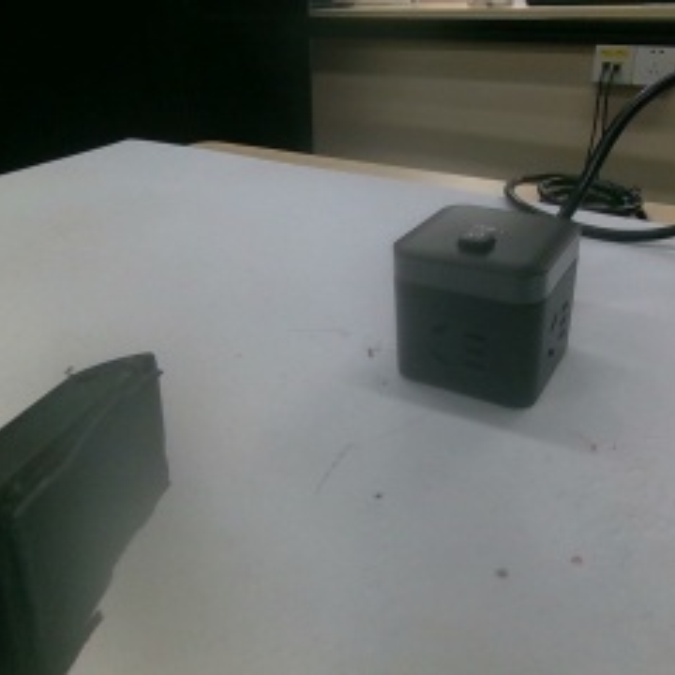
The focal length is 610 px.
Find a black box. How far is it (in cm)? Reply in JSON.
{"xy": [485, 260], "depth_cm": 21.2}
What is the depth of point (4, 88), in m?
0.868
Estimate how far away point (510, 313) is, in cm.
21.2
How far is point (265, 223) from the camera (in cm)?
41.7
